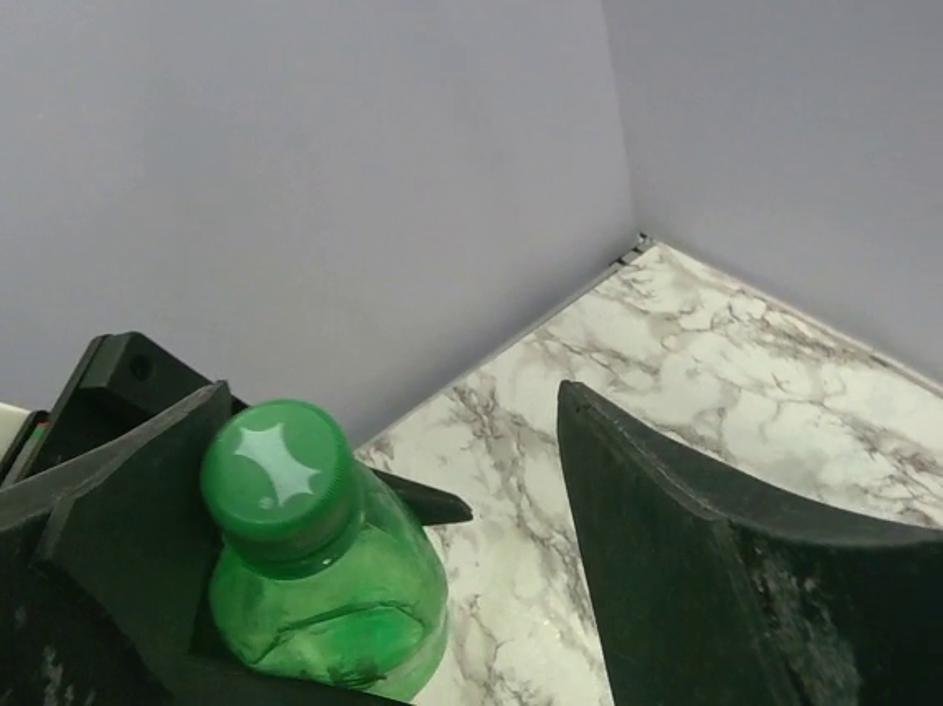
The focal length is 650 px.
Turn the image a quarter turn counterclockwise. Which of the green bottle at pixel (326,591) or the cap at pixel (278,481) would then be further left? the cap
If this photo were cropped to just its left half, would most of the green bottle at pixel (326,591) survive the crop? yes
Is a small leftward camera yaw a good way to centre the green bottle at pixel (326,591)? yes
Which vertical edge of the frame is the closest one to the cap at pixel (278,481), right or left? left
